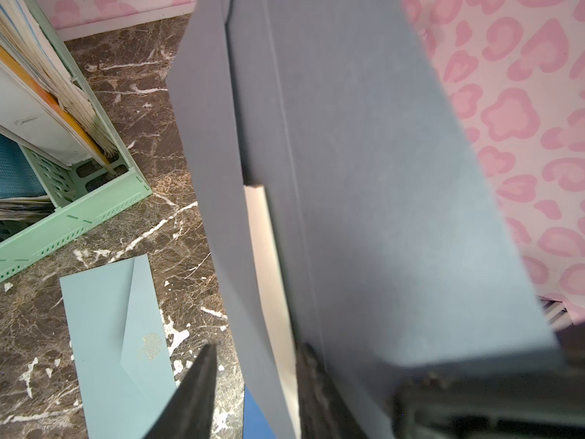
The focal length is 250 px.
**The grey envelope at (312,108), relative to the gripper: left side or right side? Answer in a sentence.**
Relative to my fingers, the grey envelope at (312,108) is on my right.

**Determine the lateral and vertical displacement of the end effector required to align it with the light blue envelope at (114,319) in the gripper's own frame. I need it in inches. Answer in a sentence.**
In the gripper frame, pointing the fingers straight at the light blue envelope at (114,319) calls for a shift of 7.4 inches left and 6.6 inches down.

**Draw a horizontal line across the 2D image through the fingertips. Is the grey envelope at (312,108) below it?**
No.

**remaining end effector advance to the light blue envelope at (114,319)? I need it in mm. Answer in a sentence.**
Along the gripper's pointing direction, the light blue envelope at (114,319) lies ahead of the fingertips by 171 millimetres.

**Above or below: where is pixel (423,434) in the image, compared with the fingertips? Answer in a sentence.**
Pixel (423,434) appears below the fingertips in the image.

